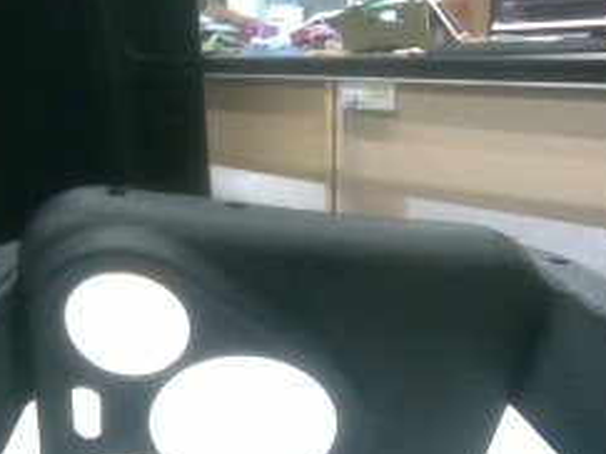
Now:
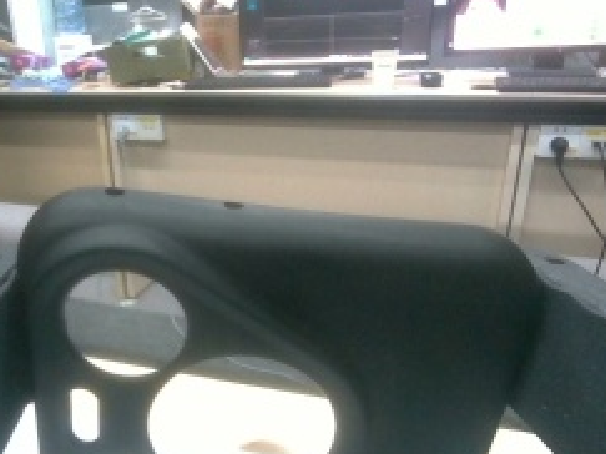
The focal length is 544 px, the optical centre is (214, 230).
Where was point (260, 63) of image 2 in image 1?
[514, 27]
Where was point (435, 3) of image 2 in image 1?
out of view
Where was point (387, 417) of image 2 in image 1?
moved
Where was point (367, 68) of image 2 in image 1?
out of view
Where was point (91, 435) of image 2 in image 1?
moved
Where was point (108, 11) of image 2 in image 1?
out of view
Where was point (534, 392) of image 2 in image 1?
on the gripper
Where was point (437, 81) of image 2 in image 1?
out of view
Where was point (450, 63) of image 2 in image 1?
out of view
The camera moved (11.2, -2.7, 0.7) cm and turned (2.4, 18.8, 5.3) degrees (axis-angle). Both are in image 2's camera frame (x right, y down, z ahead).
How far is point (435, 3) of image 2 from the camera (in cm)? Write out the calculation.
In image 1: out of view, so can't triangulate
Depth ≈ 161.5 cm
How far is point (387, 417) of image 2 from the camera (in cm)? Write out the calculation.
In image 1: it moved, so can't triangulate
Depth ≈ 8.6 cm
